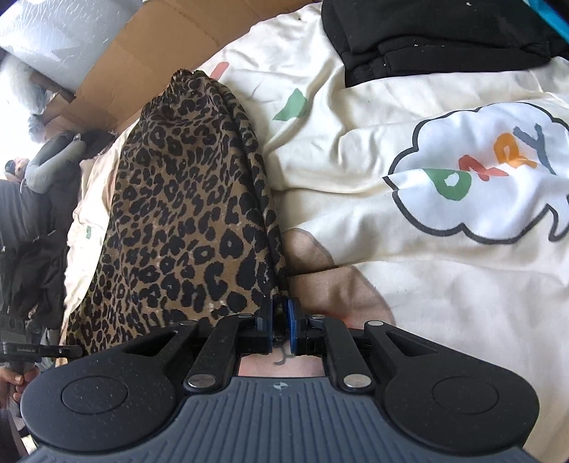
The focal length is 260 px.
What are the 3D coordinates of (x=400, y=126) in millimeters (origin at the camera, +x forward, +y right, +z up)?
(166, 85, 84)

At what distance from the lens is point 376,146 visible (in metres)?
0.18

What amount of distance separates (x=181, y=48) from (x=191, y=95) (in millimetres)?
274

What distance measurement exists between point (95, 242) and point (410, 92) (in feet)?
1.79

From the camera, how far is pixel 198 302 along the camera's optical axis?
0.689 ft

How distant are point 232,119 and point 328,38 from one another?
0.491 ft

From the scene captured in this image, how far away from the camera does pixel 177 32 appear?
0.39m

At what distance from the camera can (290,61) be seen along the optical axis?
10.89 inches

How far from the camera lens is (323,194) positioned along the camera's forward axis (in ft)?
0.65

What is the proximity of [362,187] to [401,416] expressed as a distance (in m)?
0.16

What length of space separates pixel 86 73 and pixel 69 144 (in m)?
0.26

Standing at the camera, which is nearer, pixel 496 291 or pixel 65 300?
pixel 496 291

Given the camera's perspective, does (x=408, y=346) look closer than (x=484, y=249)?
Yes

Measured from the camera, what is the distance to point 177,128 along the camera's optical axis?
0.954 ft

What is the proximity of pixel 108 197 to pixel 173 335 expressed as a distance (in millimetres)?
510

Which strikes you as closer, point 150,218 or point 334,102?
point 334,102

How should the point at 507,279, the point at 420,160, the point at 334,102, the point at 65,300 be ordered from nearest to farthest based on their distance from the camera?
the point at 507,279 → the point at 420,160 → the point at 334,102 → the point at 65,300

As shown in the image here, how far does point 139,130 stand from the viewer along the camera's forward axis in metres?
0.33

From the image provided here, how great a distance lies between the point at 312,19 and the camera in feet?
0.91

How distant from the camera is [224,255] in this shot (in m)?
0.21

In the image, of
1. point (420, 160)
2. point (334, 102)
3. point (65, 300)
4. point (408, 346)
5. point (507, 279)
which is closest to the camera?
point (408, 346)

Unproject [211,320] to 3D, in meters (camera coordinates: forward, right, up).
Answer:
(0.199, -0.057, -0.062)

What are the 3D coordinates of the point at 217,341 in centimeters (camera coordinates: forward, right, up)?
(7.5, -2.0, -3.0)
